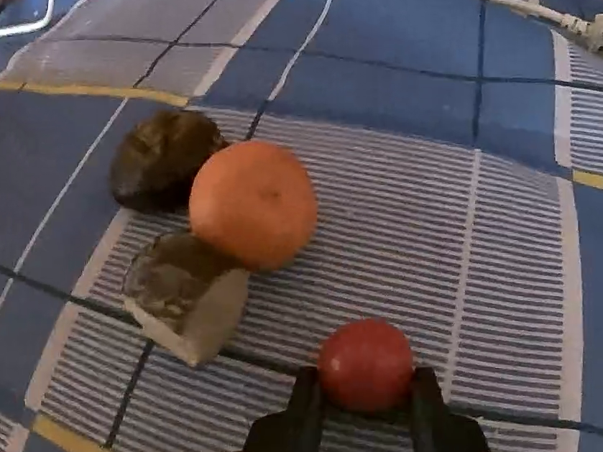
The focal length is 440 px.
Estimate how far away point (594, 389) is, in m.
0.126
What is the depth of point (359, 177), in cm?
16.7
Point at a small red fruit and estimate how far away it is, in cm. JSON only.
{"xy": [366, 363], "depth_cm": 10.9}
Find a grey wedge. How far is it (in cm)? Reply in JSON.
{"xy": [185, 297], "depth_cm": 10.6}
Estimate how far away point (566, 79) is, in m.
0.180
